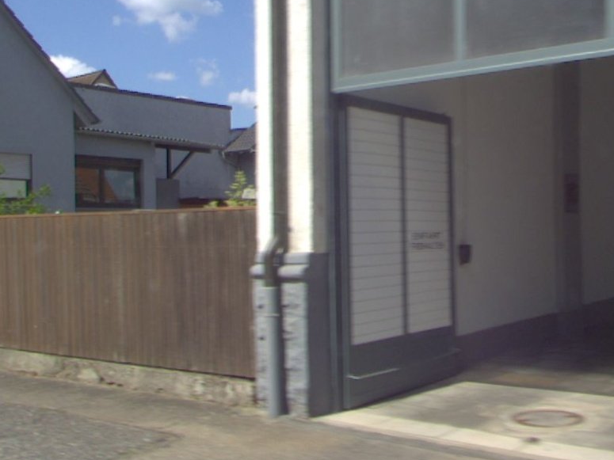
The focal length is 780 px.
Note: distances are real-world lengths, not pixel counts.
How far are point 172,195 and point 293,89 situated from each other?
25733mm

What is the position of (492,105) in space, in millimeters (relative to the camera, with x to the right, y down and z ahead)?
(2058, -1325, 8458)

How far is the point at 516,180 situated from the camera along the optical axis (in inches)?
352

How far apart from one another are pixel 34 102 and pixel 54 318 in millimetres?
15230

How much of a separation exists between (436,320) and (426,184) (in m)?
1.23

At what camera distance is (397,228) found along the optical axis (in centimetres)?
676

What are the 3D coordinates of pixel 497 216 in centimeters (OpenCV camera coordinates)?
(214, -14, 854)

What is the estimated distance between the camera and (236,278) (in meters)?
6.58

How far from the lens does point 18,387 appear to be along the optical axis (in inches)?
303

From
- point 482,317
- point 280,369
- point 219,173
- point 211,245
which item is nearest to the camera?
point 280,369

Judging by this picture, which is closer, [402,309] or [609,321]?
[402,309]

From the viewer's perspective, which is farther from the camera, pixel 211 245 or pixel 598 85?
pixel 598 85

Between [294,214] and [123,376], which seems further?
[123,376]

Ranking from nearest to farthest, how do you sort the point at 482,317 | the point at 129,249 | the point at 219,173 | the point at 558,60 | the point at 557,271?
the point at 558,60 < the point at 129,249 < the point at 482,317 < the point at 557,271 < the point at 219,173

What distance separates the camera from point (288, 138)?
6190mm

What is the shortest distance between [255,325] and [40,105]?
1763 centimetres

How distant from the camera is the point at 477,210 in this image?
326 inches

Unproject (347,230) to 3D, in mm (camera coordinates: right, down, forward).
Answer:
(335, 2, 6229)

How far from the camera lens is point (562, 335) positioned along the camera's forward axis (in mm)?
9533

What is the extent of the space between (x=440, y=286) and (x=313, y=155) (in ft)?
6.71

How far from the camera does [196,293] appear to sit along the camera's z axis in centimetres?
690

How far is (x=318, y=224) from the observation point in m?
6.10

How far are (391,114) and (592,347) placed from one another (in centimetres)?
405
